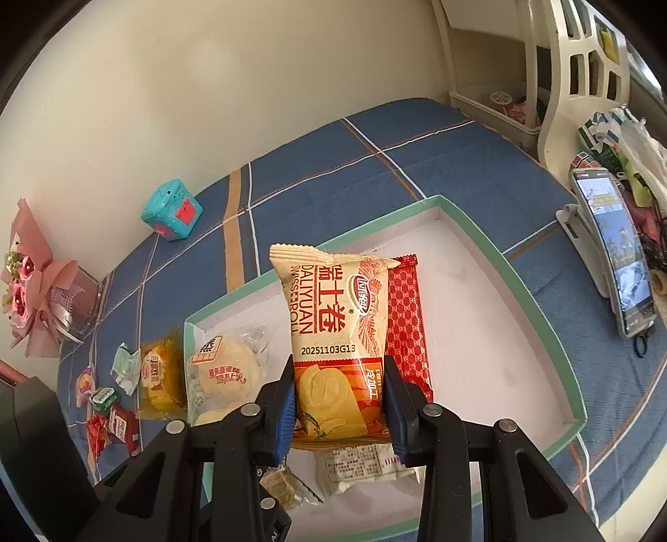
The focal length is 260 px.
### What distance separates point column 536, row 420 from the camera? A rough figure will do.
13 centimetres

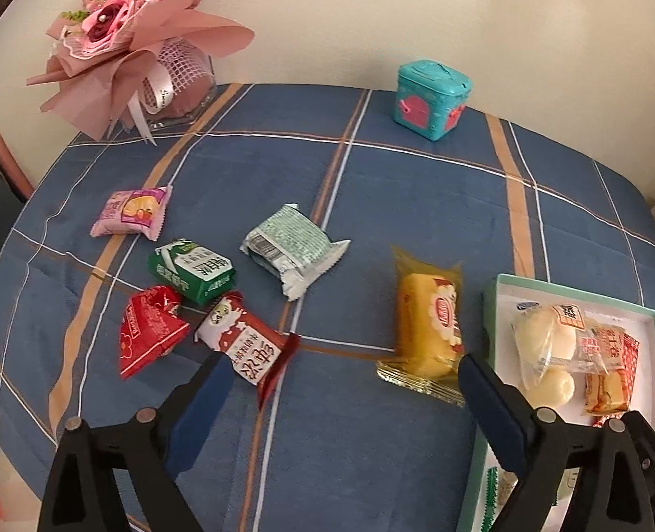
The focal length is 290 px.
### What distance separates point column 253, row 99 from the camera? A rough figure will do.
39 centimetres

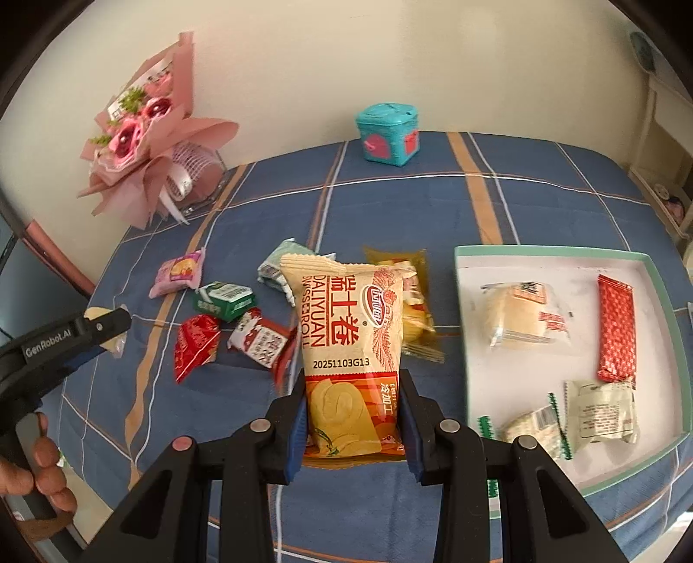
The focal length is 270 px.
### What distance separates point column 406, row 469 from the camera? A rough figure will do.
18 centimetres

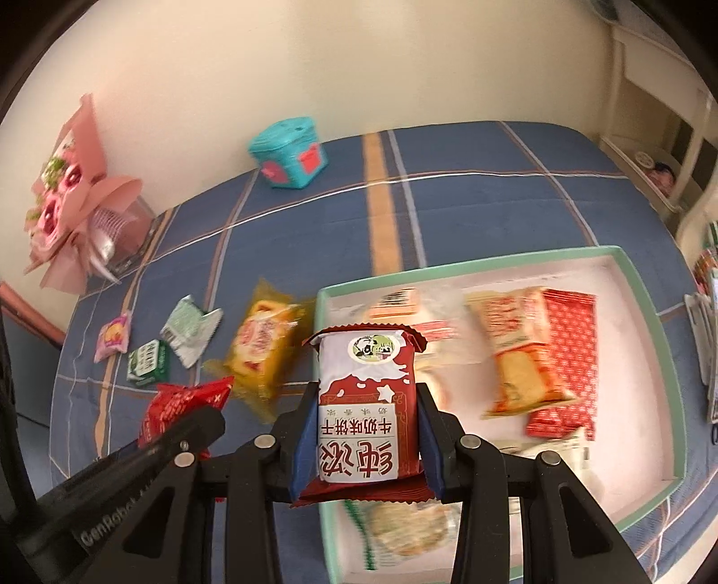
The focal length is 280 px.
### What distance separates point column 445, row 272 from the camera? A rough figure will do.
21 centimetres

